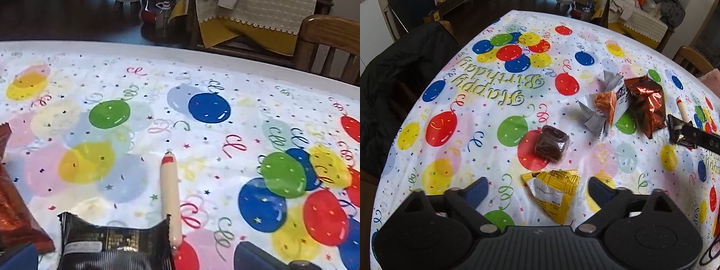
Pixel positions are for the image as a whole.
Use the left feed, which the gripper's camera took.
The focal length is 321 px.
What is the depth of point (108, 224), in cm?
21.3
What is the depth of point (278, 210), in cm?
22.4
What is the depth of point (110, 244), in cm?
17.4
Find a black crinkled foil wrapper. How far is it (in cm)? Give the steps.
Location: (115, 256)
Endpoints: (59, 257), (173, 263)
Apparent span = sqrt((173 - 59)**2 + (263 - 257)**2) = 114 px
Real span ~ 6.6 cm
Distance from the camera = focal length * real span / apparent span = 321 * 6.6 / 114 = 18.6 cm
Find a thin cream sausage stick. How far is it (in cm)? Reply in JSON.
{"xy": [170, 195], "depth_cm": 22.6}
